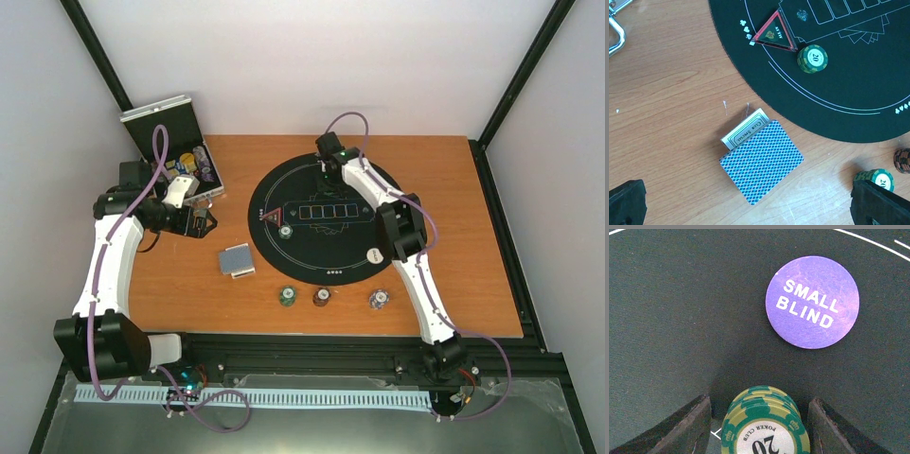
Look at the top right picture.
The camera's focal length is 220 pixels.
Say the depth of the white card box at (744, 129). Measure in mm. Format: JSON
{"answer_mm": 280}
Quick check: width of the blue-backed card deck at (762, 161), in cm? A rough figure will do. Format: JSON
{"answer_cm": 8}
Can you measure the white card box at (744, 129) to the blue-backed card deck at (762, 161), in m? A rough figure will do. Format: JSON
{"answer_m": 0.04}
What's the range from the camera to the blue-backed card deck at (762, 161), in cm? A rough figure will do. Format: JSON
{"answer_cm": 26}
